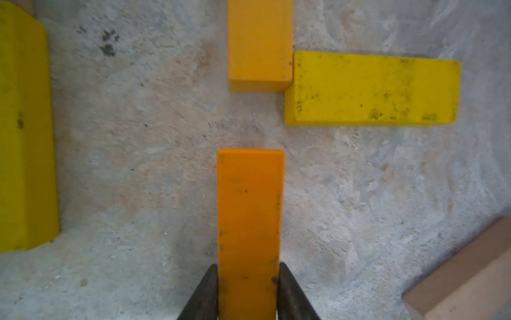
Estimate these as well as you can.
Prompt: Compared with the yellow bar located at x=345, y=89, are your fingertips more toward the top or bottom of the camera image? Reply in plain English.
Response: The fingertips are closer to the bottom edge than the yellow bar located at x=345, y=89.

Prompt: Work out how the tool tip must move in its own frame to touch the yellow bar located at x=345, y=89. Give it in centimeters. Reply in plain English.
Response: In the end effector's own frame, reaching the yellow bar located at x=345, y=89 takes a move of 4.5 centimeters right, 8.1 centimeters up and 2.7 centimeters forward.

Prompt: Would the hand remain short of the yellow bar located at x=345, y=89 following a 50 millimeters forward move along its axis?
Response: No.

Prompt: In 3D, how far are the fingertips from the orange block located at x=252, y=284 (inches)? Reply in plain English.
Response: From the fingertips, the distance to the orange block located at x=252, y=284 comes to 0.6 inches.

